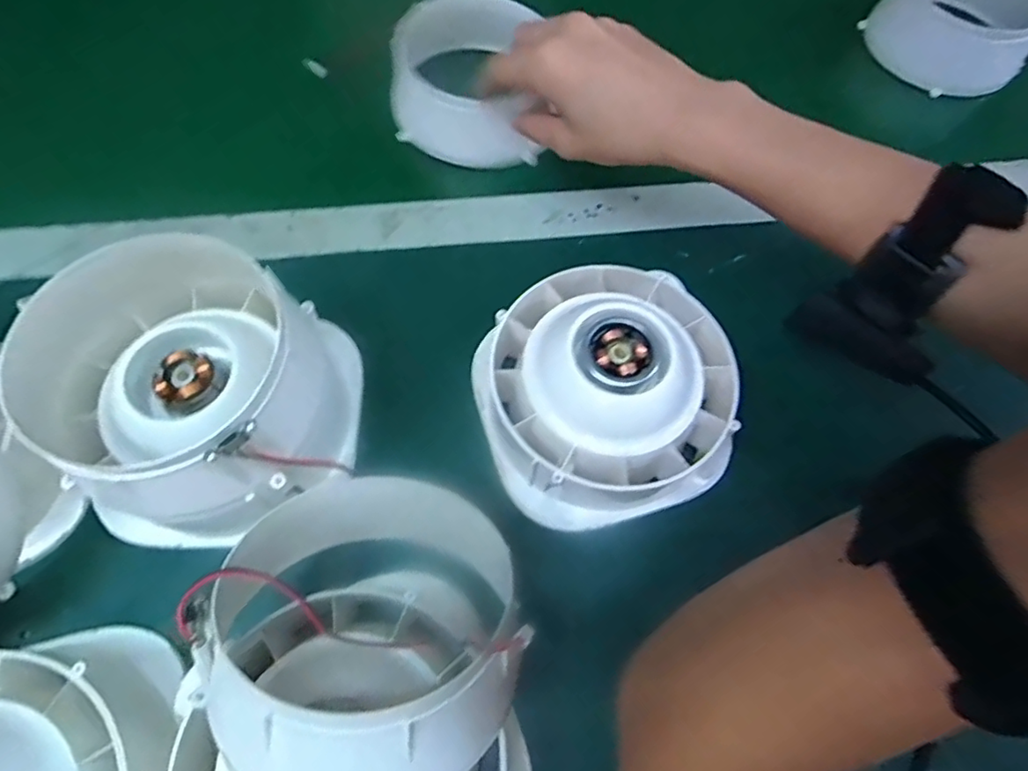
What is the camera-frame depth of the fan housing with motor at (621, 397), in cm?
31.1
